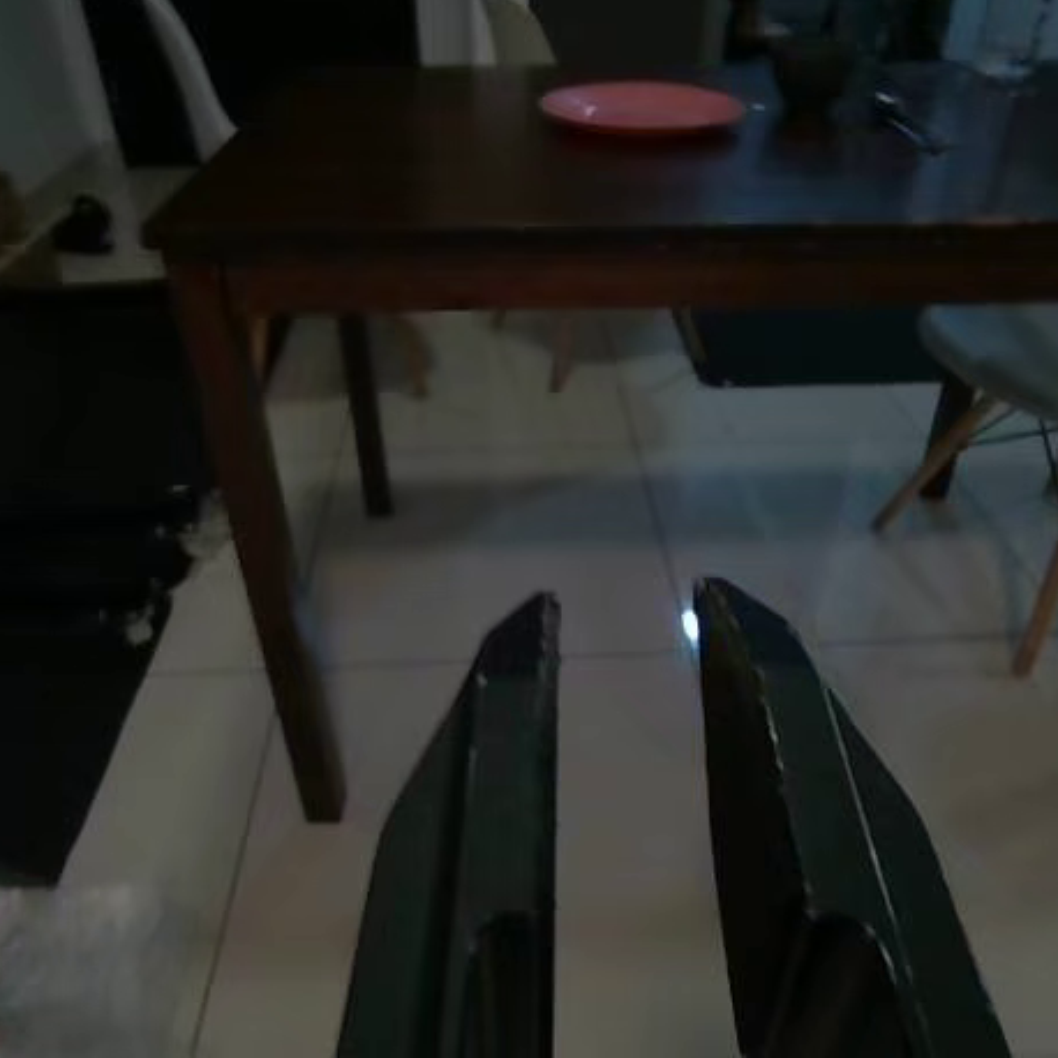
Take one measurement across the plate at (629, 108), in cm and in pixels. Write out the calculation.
Real size ≈ 20.3 cm
Opposite edges: (541, 108), (742, 108)
Apparent size = 742 - 541 = 201 px
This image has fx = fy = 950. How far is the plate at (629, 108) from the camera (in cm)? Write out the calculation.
Depth = focal length * real size / apparent size = 950 * 20.3 / 201 = 95.9 cm
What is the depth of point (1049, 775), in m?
1.079
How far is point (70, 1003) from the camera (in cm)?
77.6
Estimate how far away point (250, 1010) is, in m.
0.835
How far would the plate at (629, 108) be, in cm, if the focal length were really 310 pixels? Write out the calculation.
Depth = focal length * real size / apparent size = 310 * 20.3 / 201 = 31.3 cm
